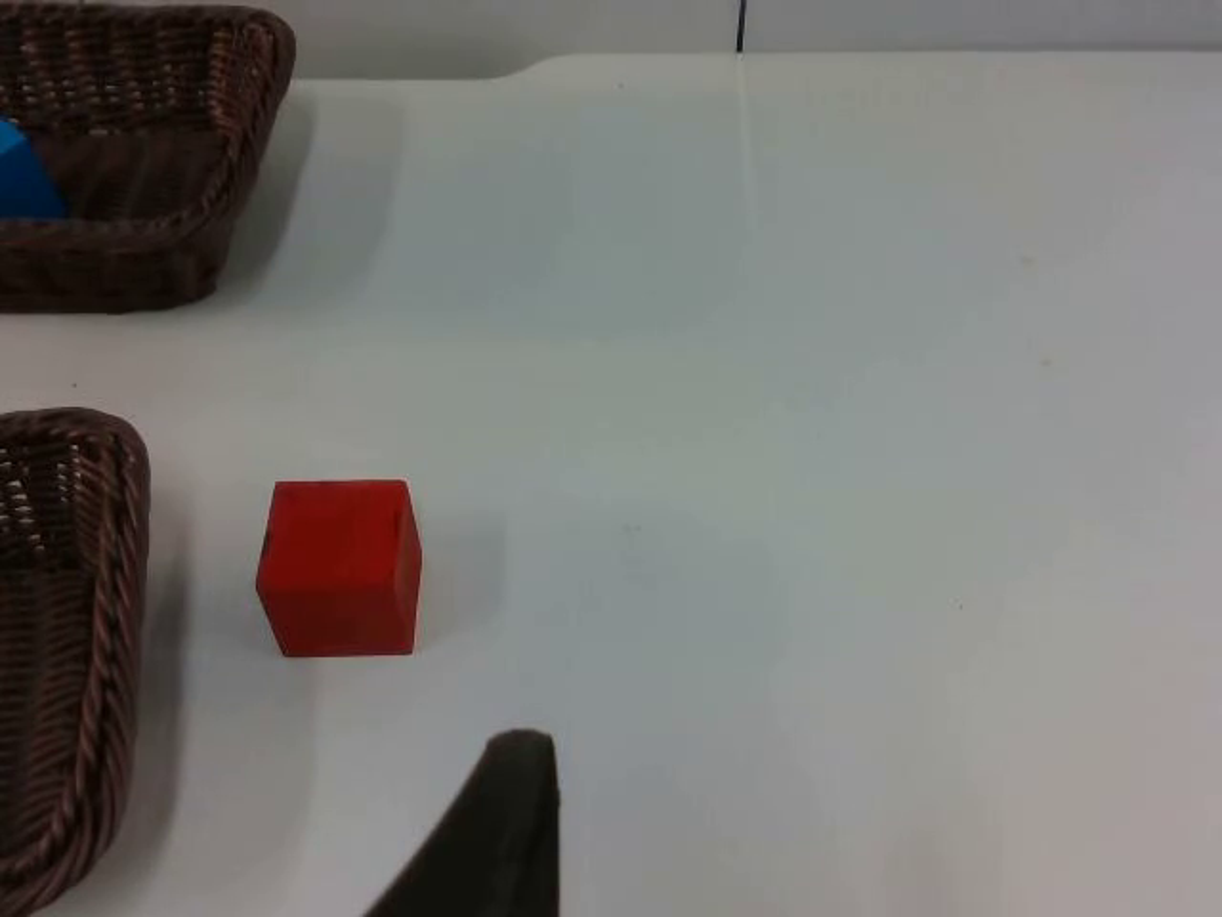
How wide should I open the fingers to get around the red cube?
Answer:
approx. 0.060 m
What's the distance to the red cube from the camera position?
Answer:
approx. 0.402 m
